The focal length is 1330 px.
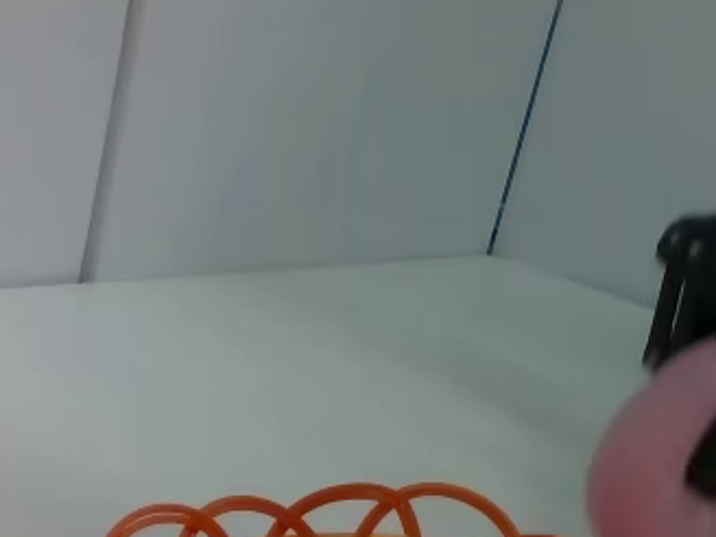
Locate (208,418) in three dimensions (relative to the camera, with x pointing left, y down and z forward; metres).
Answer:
(0.054, 0.054, 0.481)

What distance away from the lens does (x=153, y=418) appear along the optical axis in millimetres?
469

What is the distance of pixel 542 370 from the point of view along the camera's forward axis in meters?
0.652

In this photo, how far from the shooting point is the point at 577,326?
29.86 inches

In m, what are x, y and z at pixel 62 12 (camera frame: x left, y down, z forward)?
(0.118, -0.102, 0.545)

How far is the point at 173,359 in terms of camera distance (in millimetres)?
534

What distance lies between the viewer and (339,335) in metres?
0.627

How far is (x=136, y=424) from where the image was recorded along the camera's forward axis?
0.459 meters

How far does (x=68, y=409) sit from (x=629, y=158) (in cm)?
49.4

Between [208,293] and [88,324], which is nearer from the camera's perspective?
[88,324]

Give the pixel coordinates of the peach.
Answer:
(658, 494)

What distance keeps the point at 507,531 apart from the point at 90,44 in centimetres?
30.9

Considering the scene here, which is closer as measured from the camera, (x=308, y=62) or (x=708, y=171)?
(x=308, y=62)

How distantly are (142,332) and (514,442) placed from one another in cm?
16.2

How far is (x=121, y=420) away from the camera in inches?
18.10

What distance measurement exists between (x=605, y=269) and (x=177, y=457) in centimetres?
48.6

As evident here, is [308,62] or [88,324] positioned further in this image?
[308,62]

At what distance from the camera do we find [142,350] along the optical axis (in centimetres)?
53.8
